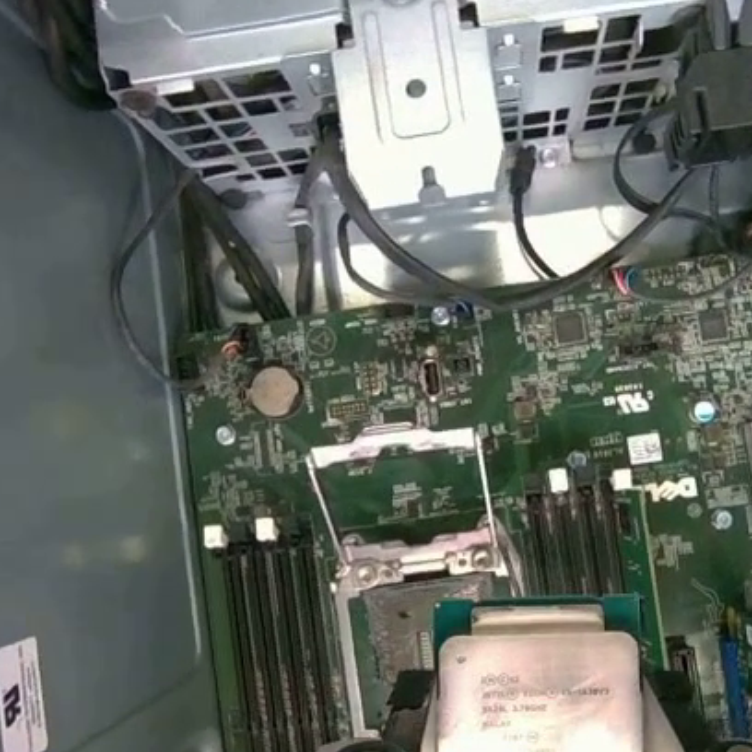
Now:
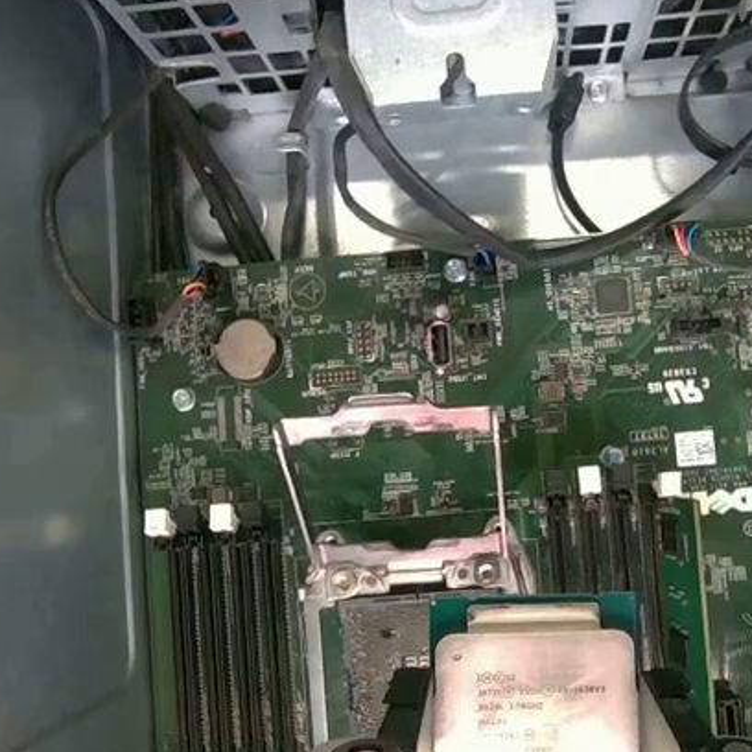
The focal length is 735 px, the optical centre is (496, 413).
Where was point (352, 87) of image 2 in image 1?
[349, 190]
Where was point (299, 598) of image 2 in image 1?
[331, 590]
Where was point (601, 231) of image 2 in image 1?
[557, 276]
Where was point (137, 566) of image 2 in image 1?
[197, 573]
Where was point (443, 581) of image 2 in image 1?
[446, 569]
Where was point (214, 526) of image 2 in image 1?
[260, 536]
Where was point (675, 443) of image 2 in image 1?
[628, 445]
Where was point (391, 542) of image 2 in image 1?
[403, 540]
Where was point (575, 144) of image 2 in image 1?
[533, 202]
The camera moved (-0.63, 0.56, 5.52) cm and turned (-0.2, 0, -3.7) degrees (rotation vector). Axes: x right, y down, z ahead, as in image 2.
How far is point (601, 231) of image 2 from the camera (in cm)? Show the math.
Match in image 1: (557, 276)
Lens distortion: small
Corrected for the turn = (557, 276) rotated by (0.2, 0, 3.7) degrees = (566, 278)
Disparity in y = 278 − 231 = 47 px
Pixels from centre = 278 − 413 = -135 px
Depth = (focal length × move down − pixels from centre × move ahead) ÷ disparity = (735 × 0.56 − (-135) × 5.52) ÷ 47 = (411.6 − (-745.2)) ÷ 47 = 1156.8 ÷ 47 = 24.6 cm
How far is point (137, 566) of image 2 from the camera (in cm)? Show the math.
Match in image 1: (197, 573)
Lens distortion: small
Corrected for the turn = (197, 573) rotated by (0.2, 0, 3.7) degrees = (188, 551)
Disparity in x = 188 − 137 = 51 px
Pixels from centre = 188 − 496 = -308 px
Depth = (focal length × move right − pixels from centre × move ahead) ÷ disparity = (735 × (-0.63) − (-308) × 5.52) ÷ 51 = (-463.05 − (-1700.16)) ÷ 51 = 1237.11 ÷ 51 = 24.3 cm
